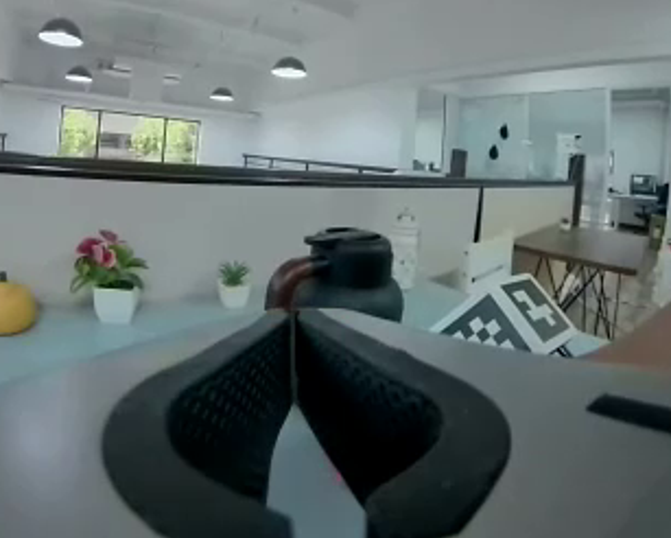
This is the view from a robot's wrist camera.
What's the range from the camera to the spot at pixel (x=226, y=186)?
0.617 m

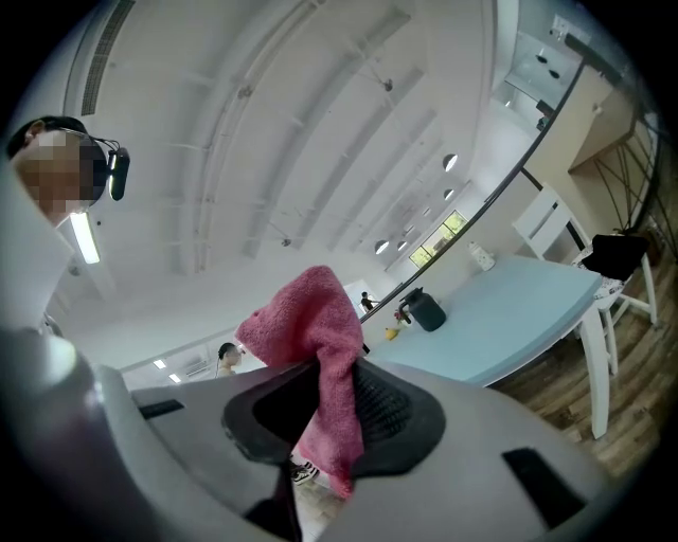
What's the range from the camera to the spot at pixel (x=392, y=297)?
1.190 m

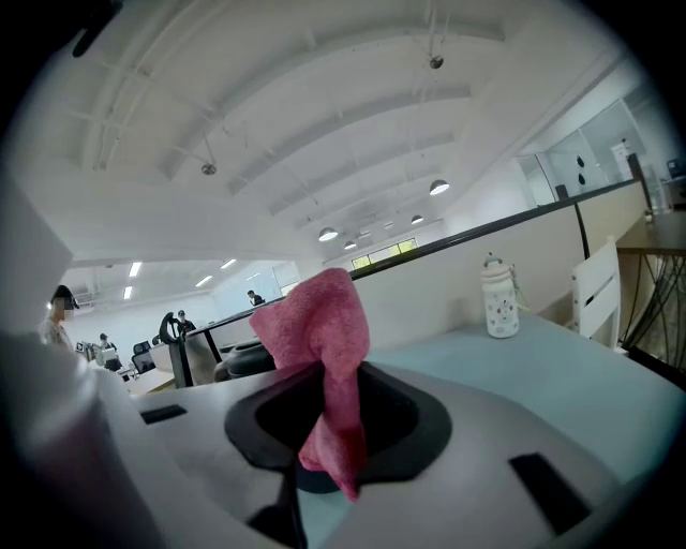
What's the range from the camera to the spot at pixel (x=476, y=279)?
0.394 m

